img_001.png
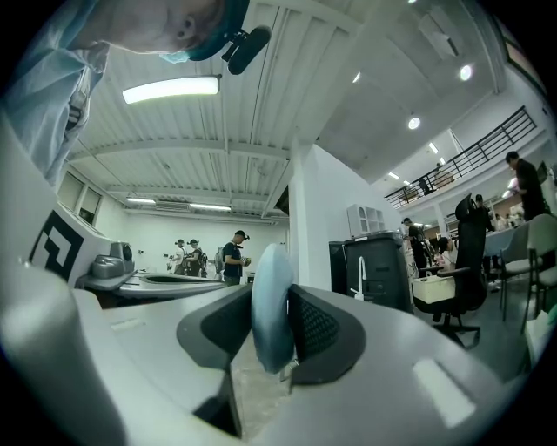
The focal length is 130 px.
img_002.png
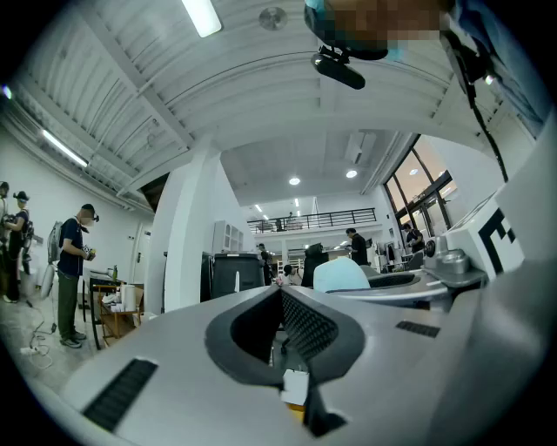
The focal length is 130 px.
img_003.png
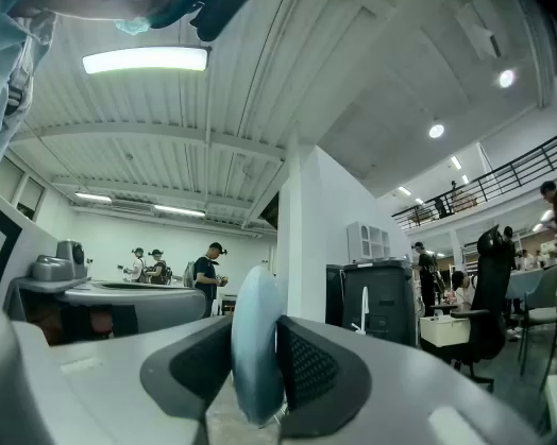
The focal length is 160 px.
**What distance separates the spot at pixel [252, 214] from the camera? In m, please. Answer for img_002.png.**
7.55 meters

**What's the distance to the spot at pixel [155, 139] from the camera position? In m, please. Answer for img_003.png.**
1.61 meters

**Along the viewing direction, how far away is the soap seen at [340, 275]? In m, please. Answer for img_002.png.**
0.12 meters

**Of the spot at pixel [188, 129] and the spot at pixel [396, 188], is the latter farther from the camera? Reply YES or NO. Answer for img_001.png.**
YES

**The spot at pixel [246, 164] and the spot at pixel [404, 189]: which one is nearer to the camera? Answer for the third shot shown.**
The spot at pixel [246, 164]

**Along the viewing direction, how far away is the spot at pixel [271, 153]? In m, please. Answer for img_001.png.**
1.98 meters

